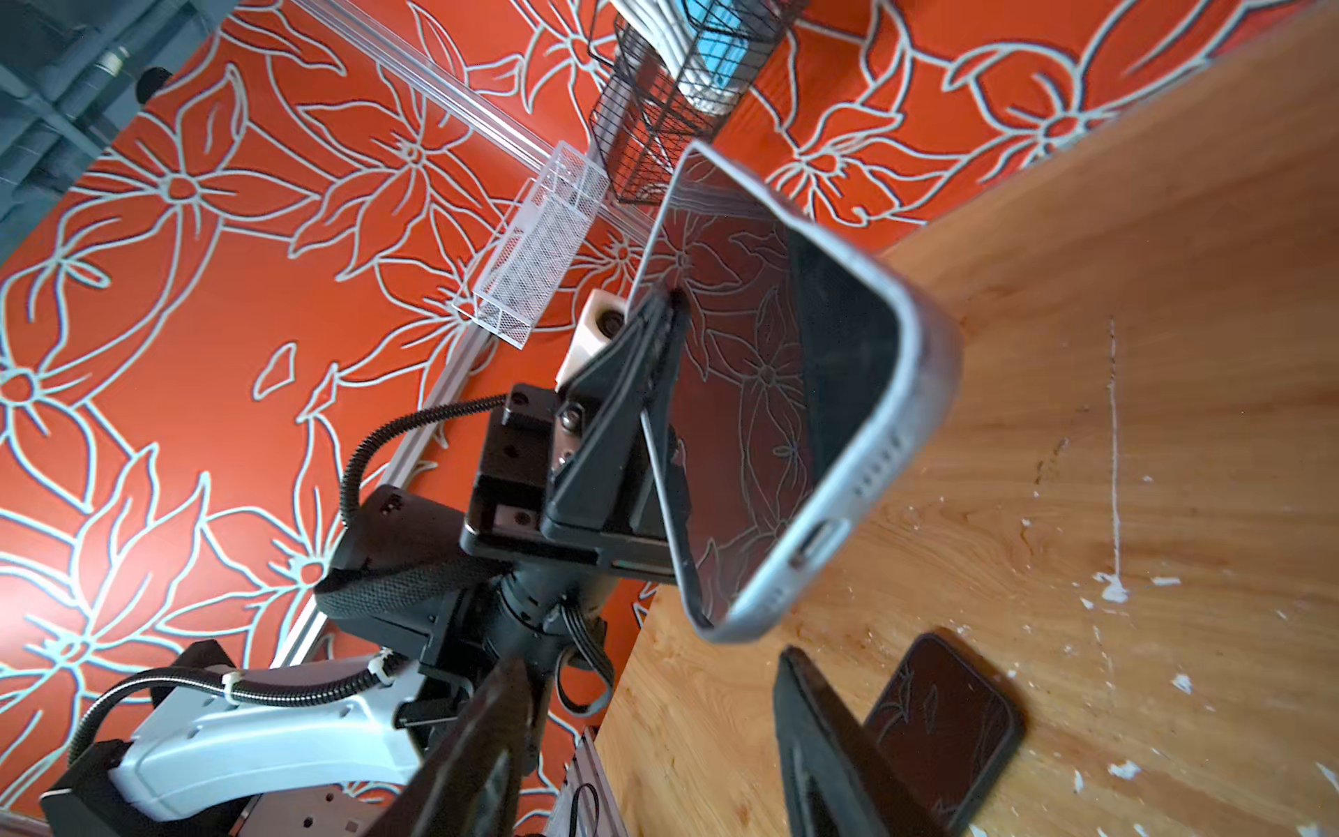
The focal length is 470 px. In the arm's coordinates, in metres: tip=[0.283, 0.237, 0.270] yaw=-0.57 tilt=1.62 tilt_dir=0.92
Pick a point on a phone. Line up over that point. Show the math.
Phone: at (941, 725)
Spot straight below the gripper: below the image
Offset right in the image ≈ -0.064 m
Offset up in the image ≈ 0.122 m
Image right, in the arm's axes = (cos(yaw), sin(yaw)) = (cos(-0.57), sin(-0.57)) = (0.842, -0.540)
Image up, in the arm's axes = (-sin(yaw), cos(yaw)) = (0.540, 0.842)
Move = offset right × image right + offset up × image up = -0.064 × (0.842, -0.540) + 0.122 × (0.540, 0.842) = (0.012, 0.137) m
Goal = tip + move = (0.283, 0.237) + (0.012, 0.137) = (0.295, 0.374) m
Distance to move = √(0.012² + 0.137²) = 0.138 m
Lined up to begin with (within 0.02 m)? 0.138 ≥ 0.02, so no
